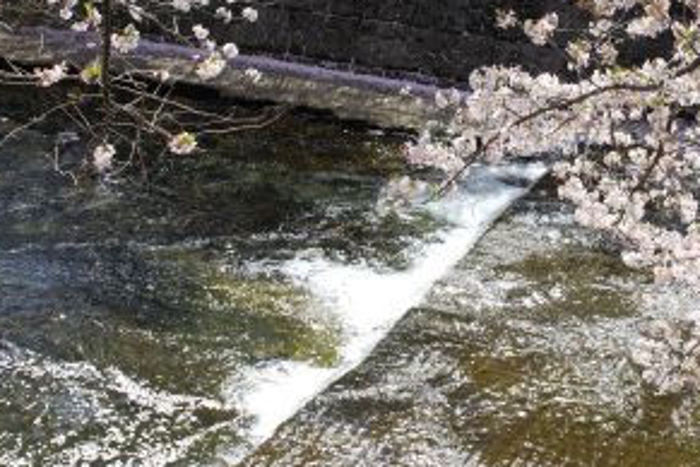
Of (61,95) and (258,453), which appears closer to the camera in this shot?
(258,453)

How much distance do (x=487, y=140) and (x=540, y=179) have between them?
5.13m

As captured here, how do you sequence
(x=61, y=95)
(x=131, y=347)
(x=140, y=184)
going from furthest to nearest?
1. (x=61, y=95)
2. (x=140, y=184)
3. (x=131, y=347)

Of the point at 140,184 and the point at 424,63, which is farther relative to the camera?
the point at 424,63

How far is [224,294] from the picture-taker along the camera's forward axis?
7497 millimetres

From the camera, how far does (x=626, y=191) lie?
5.99 metres

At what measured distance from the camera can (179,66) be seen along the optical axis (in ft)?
39.0

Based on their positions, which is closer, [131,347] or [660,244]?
[660,244]

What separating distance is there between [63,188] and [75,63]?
293 centimetres

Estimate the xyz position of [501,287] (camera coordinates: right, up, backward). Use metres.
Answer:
(1.02, -0.36, -7.51)

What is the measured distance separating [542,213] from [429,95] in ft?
9.70

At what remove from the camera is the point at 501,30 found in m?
11.6

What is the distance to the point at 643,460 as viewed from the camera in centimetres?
554

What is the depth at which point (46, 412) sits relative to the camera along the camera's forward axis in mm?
6123

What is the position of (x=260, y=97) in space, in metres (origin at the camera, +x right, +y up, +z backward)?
(-0.87, 1.36, -11.27)

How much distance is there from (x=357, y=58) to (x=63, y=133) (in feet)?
11.2

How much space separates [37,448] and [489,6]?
7422mm

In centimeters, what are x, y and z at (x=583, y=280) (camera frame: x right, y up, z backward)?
(160, -33, -762)

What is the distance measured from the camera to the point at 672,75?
11.6 ft

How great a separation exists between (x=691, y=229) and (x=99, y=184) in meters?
5.51

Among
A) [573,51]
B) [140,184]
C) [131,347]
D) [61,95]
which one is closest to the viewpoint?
[573,51]

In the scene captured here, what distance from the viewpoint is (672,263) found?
5593mm

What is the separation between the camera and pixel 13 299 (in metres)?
7.43
